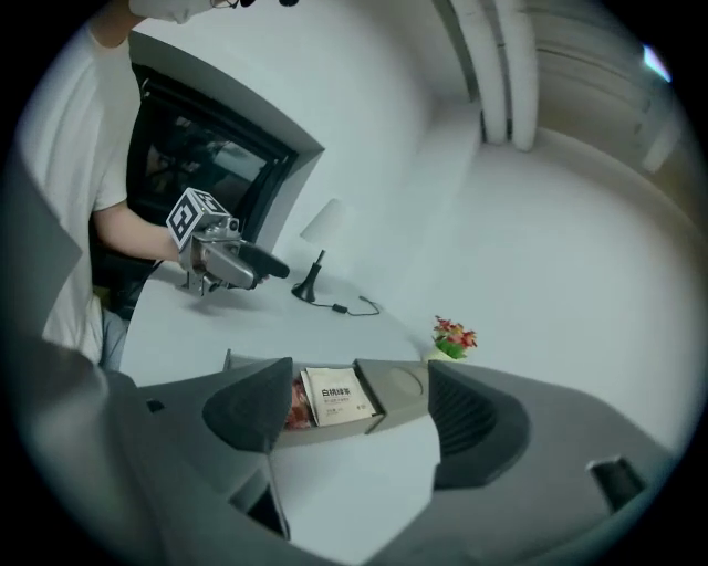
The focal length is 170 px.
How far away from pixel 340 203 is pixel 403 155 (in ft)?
2.93

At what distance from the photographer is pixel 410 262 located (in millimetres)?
990

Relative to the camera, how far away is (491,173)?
3.044 ft

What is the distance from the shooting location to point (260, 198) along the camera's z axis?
791mm

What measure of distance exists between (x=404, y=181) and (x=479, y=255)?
73.8cm

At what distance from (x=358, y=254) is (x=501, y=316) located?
1013 mm

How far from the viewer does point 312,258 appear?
2.957 feet

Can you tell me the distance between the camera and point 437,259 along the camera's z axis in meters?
1.08

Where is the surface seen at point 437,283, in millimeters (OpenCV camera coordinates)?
(552, 28, 1056)

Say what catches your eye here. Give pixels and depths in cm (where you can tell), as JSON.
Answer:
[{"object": "pale packet", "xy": [335, 397], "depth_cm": 21.1}, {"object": "open drawer", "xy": [329, 435]}]

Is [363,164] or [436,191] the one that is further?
[436,191]

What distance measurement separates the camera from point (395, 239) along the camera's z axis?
106.4 cm

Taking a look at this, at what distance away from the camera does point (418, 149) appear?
1.07 metres

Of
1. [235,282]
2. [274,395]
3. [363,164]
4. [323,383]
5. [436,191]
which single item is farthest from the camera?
[436,191]

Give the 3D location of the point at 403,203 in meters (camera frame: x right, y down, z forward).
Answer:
(0.330, -0.524, 1.075)

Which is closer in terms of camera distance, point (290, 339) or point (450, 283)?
point (290, 339)

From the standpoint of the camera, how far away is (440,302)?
1.02 m

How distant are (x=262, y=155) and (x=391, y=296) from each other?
110.6 centimetres
